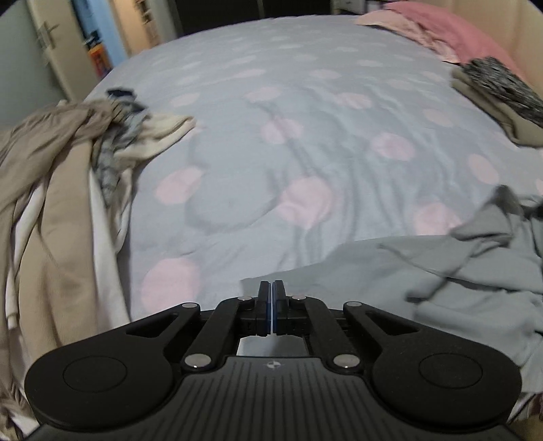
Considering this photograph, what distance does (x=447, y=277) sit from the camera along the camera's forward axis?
212 mm

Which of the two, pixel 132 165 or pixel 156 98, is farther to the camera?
pixel 156 98

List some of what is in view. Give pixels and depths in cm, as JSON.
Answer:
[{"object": "dotted bedspread", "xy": [305, 102], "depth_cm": 42.7}, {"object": "grey garment", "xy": [441, 271], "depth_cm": 20.9}]

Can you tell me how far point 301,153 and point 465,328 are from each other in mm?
292

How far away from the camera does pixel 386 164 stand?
0.32 meters

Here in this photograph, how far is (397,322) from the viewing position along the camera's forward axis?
0.257ft

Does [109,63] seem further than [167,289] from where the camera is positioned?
Yes

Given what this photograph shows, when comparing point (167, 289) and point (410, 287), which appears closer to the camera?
point (410, 287)

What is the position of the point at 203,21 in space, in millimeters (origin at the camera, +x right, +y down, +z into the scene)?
(-648, -1859, 1688)

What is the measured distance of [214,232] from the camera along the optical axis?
0.916ft

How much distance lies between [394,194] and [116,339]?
30.7cm

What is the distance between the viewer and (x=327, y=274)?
0.744 ft

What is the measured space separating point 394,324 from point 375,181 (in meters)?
0.25

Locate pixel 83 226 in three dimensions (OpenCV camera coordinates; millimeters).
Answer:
(-199, 2, 210)

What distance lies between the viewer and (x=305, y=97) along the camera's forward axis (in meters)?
0.44

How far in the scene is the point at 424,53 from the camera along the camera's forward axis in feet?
2.13

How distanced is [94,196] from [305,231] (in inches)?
9.55

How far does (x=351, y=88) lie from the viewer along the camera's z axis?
457 mm
